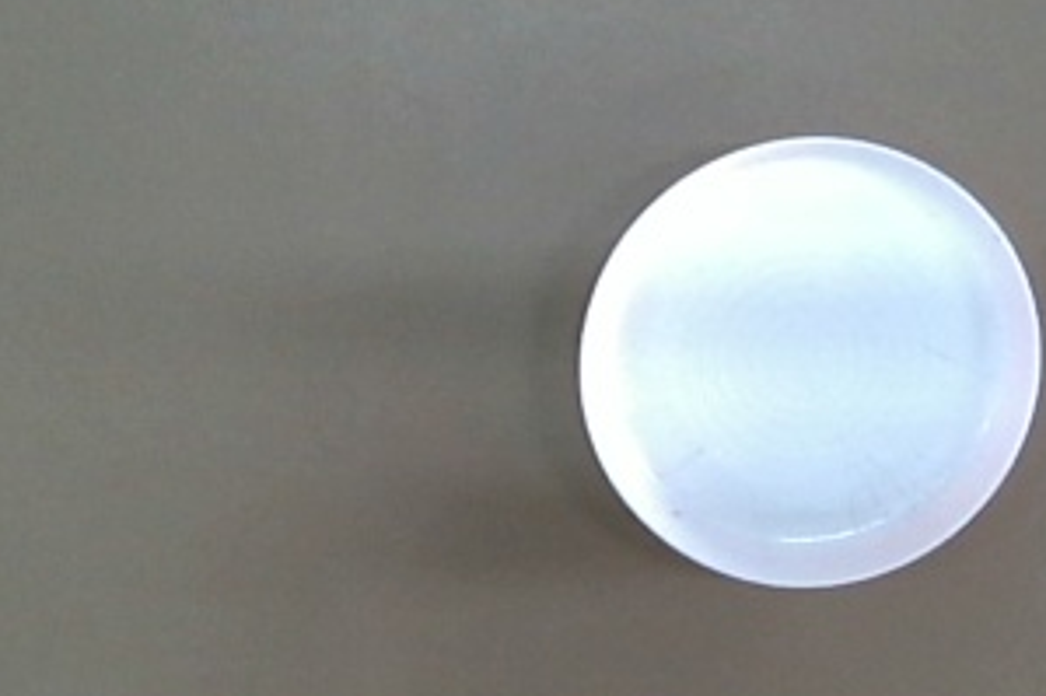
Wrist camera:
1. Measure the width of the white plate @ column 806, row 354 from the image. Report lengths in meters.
About 0.184 meters
